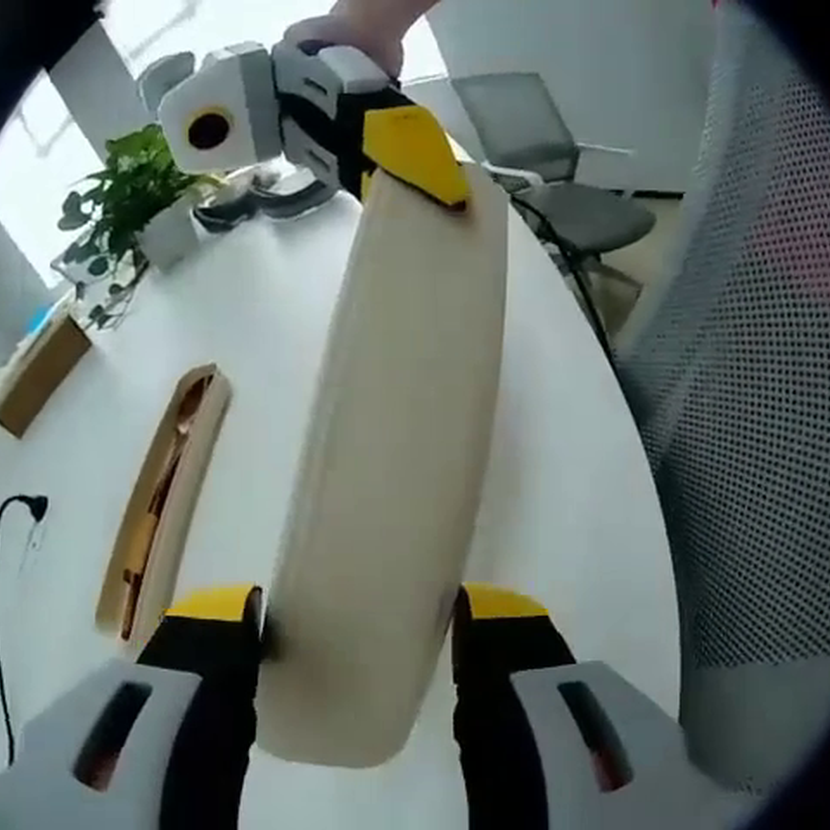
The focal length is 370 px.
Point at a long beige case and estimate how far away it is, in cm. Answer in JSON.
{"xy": [372, 557], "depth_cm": 9.1}
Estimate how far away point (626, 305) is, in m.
1.10
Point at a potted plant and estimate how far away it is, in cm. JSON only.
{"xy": [130, 206], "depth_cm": 56.6}
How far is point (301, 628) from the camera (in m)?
0.09
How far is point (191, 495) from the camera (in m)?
0.24
